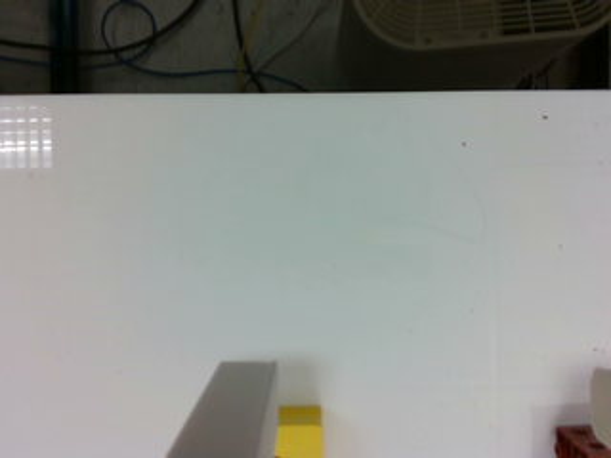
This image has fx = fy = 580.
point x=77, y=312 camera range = 33 cm
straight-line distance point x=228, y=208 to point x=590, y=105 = 21 cm
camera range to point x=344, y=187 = 33 cm
